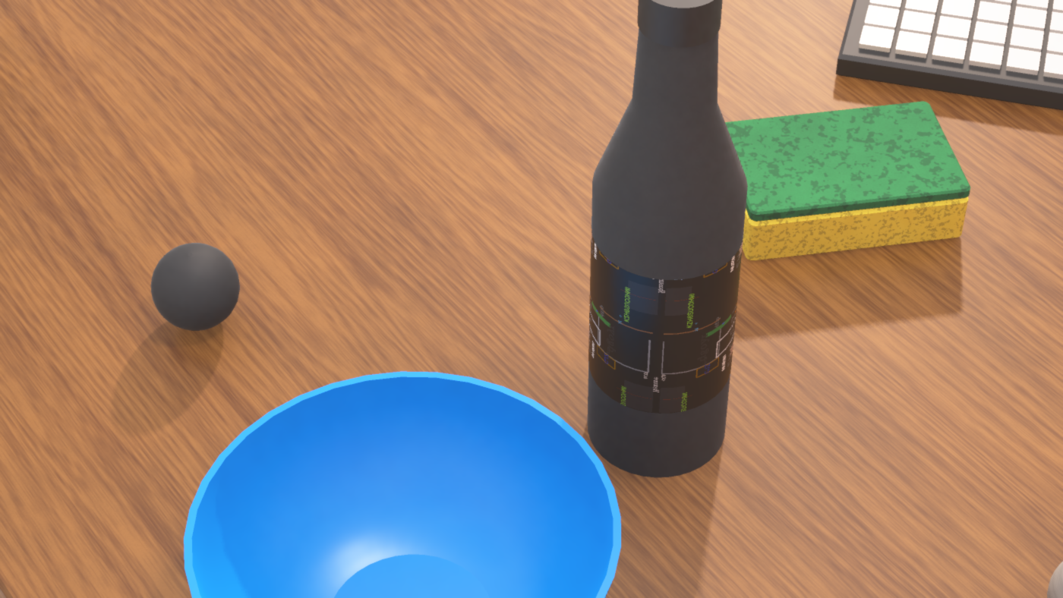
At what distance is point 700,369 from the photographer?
79.9 cm

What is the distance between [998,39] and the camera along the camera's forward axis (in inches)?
40.73

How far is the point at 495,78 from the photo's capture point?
104.1 centimetres

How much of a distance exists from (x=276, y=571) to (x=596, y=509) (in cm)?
13.1

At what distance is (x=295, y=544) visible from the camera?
0.795 meters

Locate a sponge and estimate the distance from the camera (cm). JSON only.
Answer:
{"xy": [848, 180], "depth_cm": 93.0}

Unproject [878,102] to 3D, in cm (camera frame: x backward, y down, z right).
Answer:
(-102.4, -10.2, 17.9)

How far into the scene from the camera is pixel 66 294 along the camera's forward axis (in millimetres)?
923

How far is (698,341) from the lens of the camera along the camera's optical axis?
0.787 metres

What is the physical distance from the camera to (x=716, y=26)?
2.312 ft

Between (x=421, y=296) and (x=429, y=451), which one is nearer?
(x=429, y=451)

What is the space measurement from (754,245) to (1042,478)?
176 mm

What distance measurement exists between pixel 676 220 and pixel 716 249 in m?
0.024

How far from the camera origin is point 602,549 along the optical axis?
752mm

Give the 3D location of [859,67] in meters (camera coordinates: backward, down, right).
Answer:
(-1.032, -0.121, 0.171)

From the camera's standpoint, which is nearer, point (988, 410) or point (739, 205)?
point (739, 205)

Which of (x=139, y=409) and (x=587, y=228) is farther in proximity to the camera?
(x=587, y=228)

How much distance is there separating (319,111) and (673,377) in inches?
12.11
